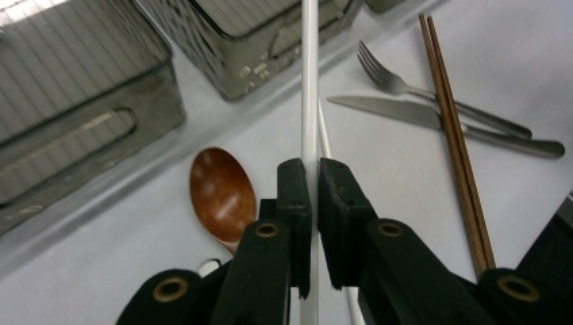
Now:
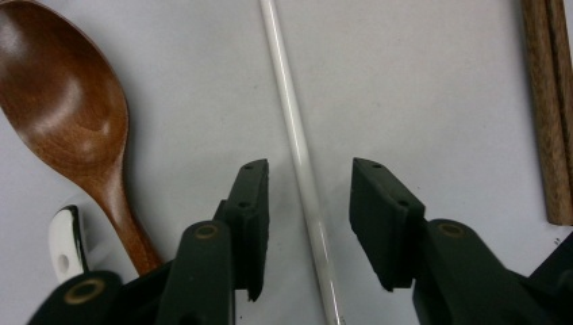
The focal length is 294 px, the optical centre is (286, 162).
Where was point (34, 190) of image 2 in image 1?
[189, 247]
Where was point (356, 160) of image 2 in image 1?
on the gripper
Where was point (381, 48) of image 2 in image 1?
[385, 184]
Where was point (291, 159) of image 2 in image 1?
hidden
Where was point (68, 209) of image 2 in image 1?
[215, 260]
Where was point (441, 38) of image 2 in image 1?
[415, 181]
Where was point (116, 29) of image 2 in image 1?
[247, 160]
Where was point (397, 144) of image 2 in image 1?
hidden
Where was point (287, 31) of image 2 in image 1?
hidden
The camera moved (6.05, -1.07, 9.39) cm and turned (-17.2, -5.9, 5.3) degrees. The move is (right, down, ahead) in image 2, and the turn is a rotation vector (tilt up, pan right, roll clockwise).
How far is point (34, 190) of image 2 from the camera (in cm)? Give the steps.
Match in image 1: (189, 247)
Lens distortion: small
Corrected for the turn = (189, 247) rotated by (17.2, 5.9, -5.3) degrees = (229, 162)
Parallax in x = 229 − 34 = 195 px
Pixels from centre = 229 − 286 = -57 px
Depth = (focal length × move right − pixels from centre × move ahead) / parallax = (294 × 6.05 − (-57) × 9.39) / 195 = (1778.7 − (-535.23)) / 195 = 2313.93 / 195 = 11.9 cm
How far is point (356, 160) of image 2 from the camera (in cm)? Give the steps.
Match in image 1: it moves with the camera, so can't triangulate
Depth ≈ 9.7 cm
